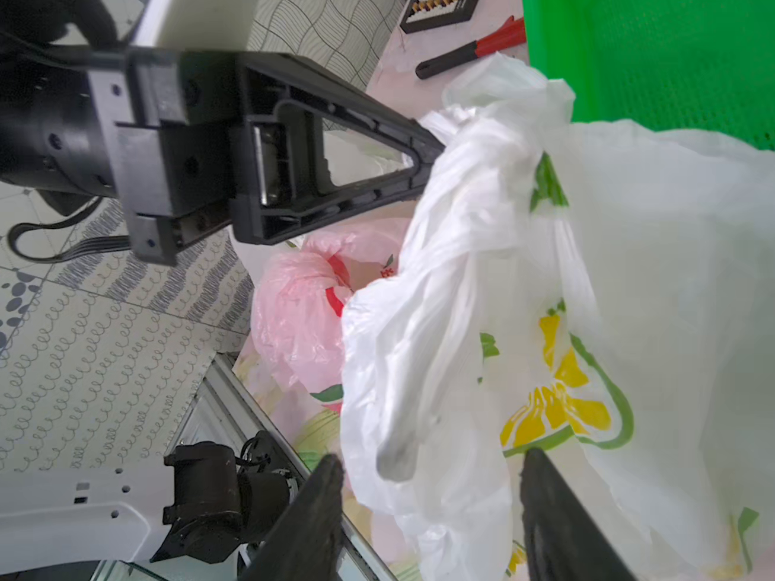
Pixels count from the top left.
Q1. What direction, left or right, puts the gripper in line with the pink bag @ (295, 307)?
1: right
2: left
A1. 2

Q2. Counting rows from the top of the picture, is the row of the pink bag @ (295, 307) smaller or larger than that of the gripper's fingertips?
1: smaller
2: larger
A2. 1

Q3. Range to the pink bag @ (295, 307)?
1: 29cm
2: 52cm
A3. 1

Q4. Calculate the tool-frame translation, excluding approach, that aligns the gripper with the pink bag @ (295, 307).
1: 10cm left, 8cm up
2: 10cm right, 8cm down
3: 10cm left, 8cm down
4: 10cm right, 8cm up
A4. 3

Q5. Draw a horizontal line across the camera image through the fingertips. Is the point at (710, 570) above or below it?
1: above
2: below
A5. 2

